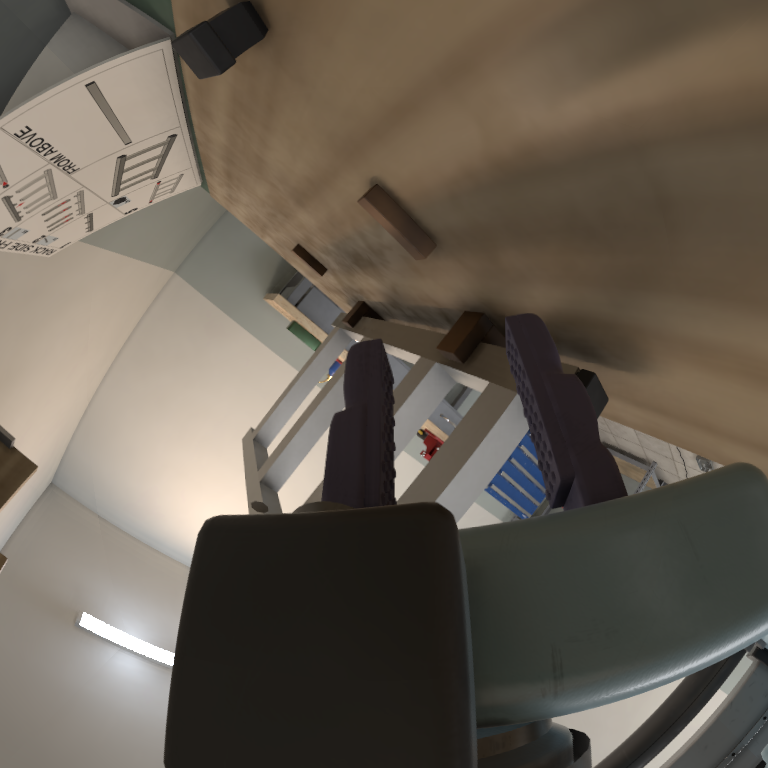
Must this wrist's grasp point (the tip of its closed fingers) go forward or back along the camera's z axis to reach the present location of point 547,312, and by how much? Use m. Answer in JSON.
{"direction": "forward", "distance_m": 0.065}

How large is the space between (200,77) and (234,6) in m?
0.04

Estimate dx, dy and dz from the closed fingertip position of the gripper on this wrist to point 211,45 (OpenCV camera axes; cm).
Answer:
(-6.8, -12.1, -2.6)

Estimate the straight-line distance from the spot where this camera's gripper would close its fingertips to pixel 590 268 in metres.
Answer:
0.09

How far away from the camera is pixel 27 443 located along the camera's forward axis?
950 mm

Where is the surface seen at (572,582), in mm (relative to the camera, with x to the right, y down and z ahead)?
(26, 28, 43)

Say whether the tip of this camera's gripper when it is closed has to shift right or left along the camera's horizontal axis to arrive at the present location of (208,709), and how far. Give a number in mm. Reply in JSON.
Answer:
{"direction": "left", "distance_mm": 19}

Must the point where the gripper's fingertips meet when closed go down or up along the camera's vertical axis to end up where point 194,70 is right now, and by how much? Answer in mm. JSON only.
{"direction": "up", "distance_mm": 126}

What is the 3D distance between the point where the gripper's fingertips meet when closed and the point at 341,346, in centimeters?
41.5

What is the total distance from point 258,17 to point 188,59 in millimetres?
34

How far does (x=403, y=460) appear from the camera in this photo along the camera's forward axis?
262.9 cm

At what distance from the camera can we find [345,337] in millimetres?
526

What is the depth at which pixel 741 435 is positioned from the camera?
121mm

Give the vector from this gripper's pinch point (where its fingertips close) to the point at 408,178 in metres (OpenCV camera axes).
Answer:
(0.010, -0.089, 0.043)

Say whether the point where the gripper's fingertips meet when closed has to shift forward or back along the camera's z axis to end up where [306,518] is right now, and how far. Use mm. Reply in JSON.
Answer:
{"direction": "back", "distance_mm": 80}

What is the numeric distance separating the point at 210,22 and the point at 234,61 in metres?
0.02

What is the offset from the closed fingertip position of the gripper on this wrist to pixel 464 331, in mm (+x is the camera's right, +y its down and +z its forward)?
(52, -27, 130)

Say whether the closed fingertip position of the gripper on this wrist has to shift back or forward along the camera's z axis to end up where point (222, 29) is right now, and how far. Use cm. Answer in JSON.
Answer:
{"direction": "back", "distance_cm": 2.7}

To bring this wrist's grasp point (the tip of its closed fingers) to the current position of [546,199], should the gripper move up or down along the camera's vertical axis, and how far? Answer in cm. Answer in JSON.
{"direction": "up", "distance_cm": 5.6}

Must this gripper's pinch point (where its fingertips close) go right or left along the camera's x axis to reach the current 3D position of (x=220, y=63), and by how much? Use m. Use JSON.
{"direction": "left", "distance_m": 0.066}
